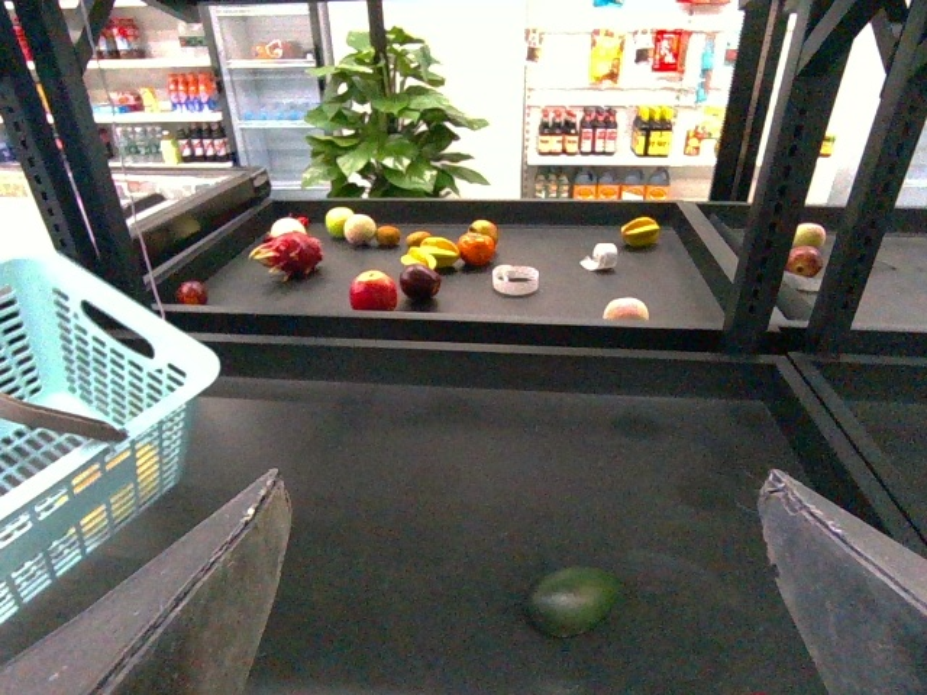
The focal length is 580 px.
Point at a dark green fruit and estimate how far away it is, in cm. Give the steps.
Position in the image: (575, 600)
Edge pixels: (551, 636), (589, 568)
Size in pixels = √((589 − 551)² + (636 − 568)²) = 78 px
Physical size ≈ 7.2 cm
Depth = focal length × physical size ÷ size in pixels = 580 × 7.2 ÷ 78 = 53.5 cm
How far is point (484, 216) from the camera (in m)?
1.584
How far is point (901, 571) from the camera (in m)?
0.072
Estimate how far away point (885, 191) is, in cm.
75.3
